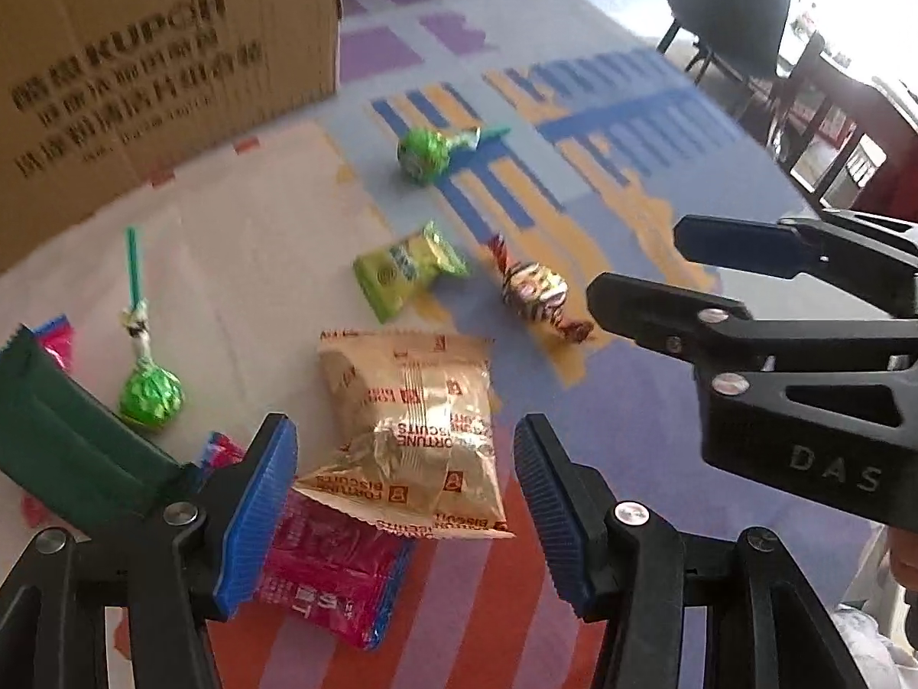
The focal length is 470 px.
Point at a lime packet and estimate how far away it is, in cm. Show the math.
Pixel: (407, 274)
Edge pixels: (363, 294), (448, 243)
Span in the image = √((448 - 363)² + (294 - 243)²) = 99 px
True span ≈ 4.2 cm
Depth = focal length · true span / span in the image = 470 · 4.2 / 99 = 19.9 cm
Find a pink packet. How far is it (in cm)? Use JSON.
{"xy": [335, 572], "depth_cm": 13.0}
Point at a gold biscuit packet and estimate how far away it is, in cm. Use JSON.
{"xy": [411, 419], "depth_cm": 13.3}
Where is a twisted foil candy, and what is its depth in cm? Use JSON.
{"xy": [533, 293], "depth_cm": 18.2}
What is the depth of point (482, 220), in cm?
21.9
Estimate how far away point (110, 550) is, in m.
0.07
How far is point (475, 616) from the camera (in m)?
0.14
